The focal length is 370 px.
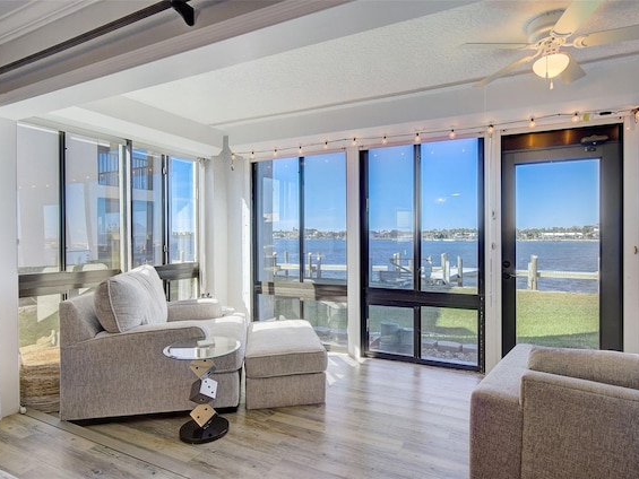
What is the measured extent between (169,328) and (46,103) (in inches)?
66.8

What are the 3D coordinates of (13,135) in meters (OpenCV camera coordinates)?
(-2.25, -0.77, 2.81)

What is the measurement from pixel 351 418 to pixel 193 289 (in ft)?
9.09

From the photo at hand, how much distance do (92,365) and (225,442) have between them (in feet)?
3.58

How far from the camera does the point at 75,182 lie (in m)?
3.41

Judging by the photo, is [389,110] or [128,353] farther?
[389,110]

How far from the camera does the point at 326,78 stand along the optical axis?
2963 mm

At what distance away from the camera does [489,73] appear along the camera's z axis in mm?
2843

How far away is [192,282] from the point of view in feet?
15.3

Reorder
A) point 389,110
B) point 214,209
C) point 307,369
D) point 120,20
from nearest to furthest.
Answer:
point 120,20 < point 307,369 < point 389,110 < point 214,209

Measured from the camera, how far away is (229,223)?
484cm

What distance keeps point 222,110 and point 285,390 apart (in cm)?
278

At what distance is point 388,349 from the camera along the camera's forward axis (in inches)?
158

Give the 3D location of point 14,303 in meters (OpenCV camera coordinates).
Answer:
(-2.24, 0.47, 2.80)

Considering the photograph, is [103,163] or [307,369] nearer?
[307,369]

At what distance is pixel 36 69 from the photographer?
2.36 m

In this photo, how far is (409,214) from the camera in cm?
389

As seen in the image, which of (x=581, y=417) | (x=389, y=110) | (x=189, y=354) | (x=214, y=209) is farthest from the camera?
(x=214, y=209)

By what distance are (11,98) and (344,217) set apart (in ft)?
9.65

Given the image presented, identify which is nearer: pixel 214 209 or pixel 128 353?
pixel 128 353

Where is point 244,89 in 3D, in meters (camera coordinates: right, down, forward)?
(-0.65, -1.32, 3.26)

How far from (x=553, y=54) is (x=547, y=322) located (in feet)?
7.97

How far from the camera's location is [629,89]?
2.62 metres
